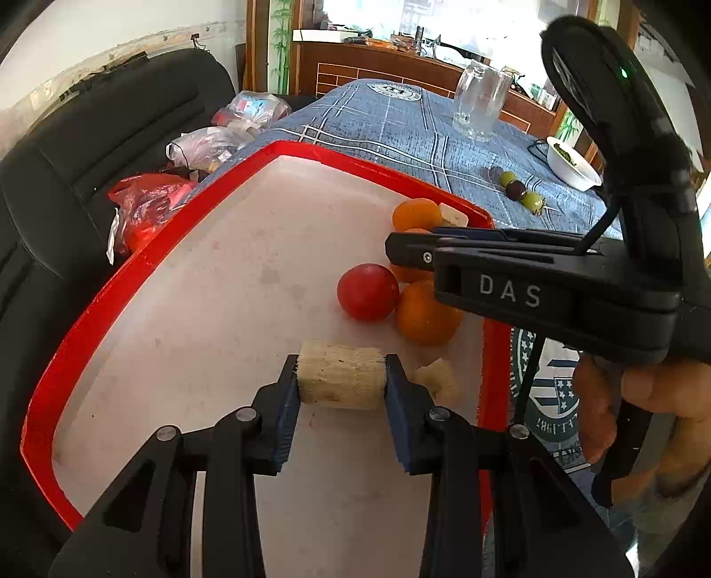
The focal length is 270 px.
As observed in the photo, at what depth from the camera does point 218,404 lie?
109 millimetres

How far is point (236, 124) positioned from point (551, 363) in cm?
99.8

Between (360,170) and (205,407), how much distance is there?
203 mm

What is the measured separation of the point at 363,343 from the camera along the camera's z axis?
0.141 meters

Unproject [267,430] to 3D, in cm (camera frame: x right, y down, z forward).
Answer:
(-2.2, 4.1, 7.2)

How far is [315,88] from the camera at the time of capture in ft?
3.329

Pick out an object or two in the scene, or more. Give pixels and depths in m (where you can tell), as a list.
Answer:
- orange (427, 317): 0.127 m
- white bowl (573, 164)
- red tomato (368, 292): 0.132 m
- glass mug (480, 104)

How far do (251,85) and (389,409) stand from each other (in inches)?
63.01

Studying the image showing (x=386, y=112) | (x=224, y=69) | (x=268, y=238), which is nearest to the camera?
(x=268, y=238)

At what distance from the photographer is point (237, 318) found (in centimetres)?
13.7

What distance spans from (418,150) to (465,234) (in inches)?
7.59

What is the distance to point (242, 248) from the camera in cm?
16.5

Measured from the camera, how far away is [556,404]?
5.30 inches

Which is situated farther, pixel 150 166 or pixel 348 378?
pixel 150 166

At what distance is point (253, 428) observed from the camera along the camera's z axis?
0.231 ft

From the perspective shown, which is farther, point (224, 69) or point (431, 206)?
point (224, 69)

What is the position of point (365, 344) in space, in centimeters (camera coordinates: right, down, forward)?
(1.2, 2.8, 14.1)

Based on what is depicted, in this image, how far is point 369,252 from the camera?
0.182m
